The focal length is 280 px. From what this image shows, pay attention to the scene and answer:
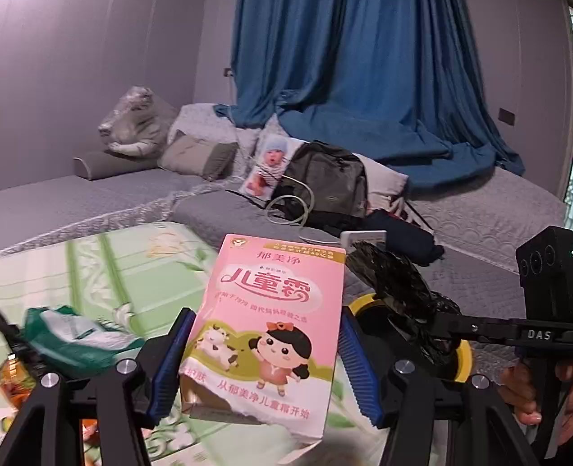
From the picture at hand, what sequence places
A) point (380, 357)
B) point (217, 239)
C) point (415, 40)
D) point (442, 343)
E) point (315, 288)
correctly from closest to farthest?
1. point (380, 357)
2. point (315, 288)
3. point (442, 343)
4. point (217, 239)
5. point (415, 40)

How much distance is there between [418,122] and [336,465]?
164.7 centimetres

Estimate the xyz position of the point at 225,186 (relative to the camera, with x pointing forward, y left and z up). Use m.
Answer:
(1.534, 0.346, 0.268)

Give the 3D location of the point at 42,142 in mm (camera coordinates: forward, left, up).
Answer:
(1179, 1540, 599)

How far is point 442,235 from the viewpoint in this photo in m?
1.24

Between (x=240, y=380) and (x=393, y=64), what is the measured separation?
179.2 cm

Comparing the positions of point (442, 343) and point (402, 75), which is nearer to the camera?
point (442, 343)

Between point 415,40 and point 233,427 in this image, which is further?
point 415,40

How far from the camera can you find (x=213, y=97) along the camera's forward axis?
6.979 feet

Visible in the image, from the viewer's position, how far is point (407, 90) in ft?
4.43

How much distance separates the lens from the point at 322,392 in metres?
0.07

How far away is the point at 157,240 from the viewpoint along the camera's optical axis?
0.55 m

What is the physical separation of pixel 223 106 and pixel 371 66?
1.03 m

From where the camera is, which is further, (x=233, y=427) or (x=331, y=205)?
(x=331, y=205)

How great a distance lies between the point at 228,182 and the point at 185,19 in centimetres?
167.2

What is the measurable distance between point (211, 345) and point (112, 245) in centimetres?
54.9

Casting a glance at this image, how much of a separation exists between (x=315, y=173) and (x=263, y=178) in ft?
0.97

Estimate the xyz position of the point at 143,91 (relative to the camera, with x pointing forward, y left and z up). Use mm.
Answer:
(1483, 928, 950)

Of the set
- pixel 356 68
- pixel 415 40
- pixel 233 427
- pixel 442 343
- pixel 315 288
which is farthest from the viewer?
pixel 356 68

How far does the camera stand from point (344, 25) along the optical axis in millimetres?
1390

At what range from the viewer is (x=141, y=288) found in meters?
0.41

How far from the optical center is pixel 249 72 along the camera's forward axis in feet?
5.77

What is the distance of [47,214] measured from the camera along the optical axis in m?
0.86
